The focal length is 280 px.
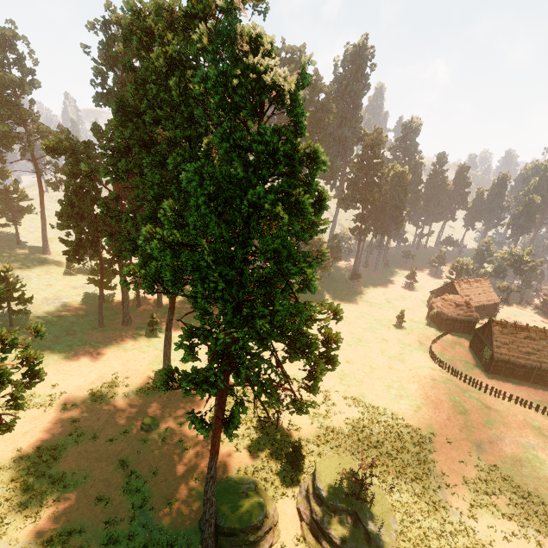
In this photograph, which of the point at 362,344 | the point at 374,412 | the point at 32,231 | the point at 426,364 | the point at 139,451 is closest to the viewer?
the point at 139,451

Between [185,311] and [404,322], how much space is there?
140ft

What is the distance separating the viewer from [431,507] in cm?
2350

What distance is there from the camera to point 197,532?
20.2 meters

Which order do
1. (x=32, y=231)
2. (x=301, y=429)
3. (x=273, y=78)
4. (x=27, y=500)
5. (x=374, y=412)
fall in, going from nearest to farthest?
1. (x=273, y=78)
2. (x=27, y=500)
3. (x=301, y=429)
4. (x=374, y=412)
5. (x=32, y=231)

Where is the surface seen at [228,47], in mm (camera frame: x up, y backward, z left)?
(7787, -9488, 1568)

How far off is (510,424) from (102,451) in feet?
140

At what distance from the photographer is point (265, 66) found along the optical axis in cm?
1014

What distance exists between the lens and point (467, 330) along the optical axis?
55158 mm

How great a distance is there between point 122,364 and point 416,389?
38.7m

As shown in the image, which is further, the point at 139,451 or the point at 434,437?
the point at 434,437

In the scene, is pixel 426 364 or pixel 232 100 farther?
pixel 426 364

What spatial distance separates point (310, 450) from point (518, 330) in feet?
135

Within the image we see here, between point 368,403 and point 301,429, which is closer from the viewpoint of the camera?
point 301,429

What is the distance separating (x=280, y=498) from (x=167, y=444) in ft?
37.1

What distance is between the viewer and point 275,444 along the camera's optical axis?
27549mm

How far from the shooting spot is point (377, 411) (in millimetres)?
33269

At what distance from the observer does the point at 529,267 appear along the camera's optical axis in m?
76.5

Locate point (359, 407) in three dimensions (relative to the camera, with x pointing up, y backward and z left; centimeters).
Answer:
(-1626, -3355, -1039)

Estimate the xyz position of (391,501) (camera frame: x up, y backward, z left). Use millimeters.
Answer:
(-19418, -23511, -10006)

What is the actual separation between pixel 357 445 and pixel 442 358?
28.1 metres

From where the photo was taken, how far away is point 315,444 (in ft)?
92.1

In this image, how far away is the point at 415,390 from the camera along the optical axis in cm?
3722
